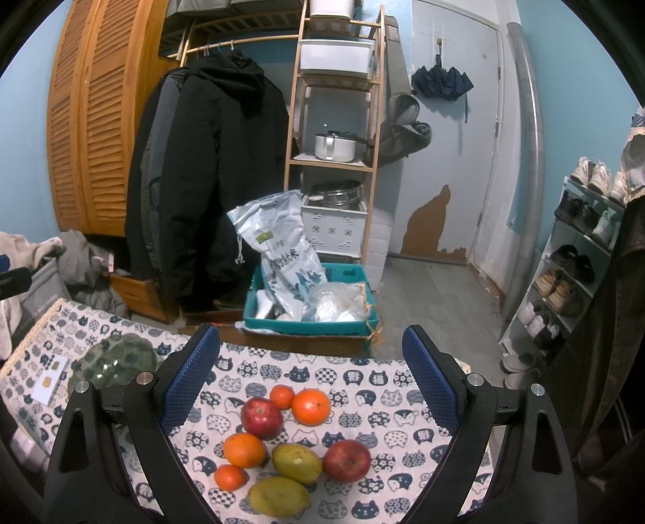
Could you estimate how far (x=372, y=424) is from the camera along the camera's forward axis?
367 millimetres

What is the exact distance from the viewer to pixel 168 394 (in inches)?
2.50

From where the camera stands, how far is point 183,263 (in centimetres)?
67.7

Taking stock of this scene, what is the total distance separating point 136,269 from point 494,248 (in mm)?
2047

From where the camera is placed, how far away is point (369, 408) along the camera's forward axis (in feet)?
1.300

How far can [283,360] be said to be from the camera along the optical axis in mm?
465

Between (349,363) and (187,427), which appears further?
(349,363)

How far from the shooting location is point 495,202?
4.518 feet

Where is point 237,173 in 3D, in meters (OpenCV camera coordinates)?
(-0.210, -0.248, 0.652)

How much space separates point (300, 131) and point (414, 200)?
3.130 feet

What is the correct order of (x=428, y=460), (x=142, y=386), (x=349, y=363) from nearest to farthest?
(x=142, y=386)
(x=428, y=460)
(x=349, y=363)

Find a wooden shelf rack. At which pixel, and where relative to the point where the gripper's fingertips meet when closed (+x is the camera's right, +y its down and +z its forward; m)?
(335, 133), offset (0.079, -0.474, 0.645)

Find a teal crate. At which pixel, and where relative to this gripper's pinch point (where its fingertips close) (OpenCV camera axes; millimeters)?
(311, 319), offset (-3, 119, 526)

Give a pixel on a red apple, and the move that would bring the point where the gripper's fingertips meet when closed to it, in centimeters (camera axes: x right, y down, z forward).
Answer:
(261, 417), offset (-7.8, 20.3, 19.2)

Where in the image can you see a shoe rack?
(581,262)

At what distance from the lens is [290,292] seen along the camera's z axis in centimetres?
69.4

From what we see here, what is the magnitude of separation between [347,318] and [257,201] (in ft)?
1.277

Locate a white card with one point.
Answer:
[50,381]

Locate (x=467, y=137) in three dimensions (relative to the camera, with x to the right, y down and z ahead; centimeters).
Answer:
(104.9, -83.4, 128.4)

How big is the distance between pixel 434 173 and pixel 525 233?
0.720 metres

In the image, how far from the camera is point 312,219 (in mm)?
820
